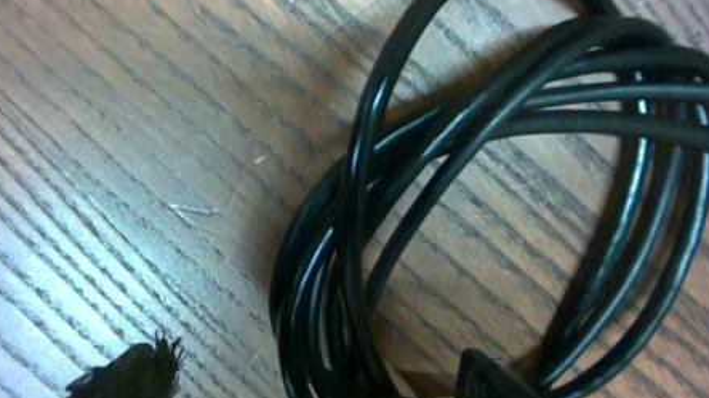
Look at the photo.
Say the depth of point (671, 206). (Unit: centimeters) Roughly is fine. 13 cm
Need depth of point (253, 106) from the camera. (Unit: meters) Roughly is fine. 0.12 m
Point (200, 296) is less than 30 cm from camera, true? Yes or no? Yes
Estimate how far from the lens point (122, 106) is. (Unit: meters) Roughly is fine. 0.12 m
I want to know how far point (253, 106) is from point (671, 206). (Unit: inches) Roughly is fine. 4 in
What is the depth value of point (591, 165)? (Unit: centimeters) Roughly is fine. 13 cm
